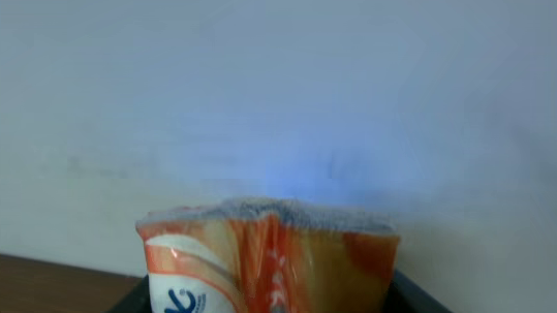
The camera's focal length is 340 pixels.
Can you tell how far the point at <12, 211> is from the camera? approximately 31.9 cm
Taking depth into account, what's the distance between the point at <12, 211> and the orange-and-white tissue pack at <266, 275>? approximately 36.4 cm
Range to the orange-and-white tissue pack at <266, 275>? approximately 7.0 cm
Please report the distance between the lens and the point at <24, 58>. approximately 19.9 cm
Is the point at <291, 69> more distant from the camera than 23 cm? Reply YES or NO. NO
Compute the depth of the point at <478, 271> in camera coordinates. approximately 24.6 cm
